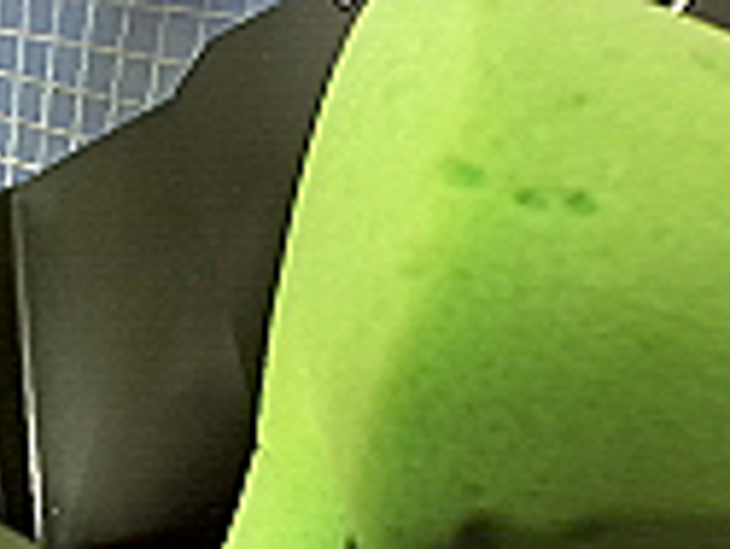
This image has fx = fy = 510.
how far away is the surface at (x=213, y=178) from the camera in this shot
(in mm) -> Somewhere near 230mm.
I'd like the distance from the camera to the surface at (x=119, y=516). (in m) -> 0.281m or so.
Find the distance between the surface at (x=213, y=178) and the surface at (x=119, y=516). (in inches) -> Somewhere around 8.1in.
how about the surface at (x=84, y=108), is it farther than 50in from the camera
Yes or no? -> No
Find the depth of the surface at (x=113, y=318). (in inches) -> I'd say 11.5in.
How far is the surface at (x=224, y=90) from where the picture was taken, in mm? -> 226mm.
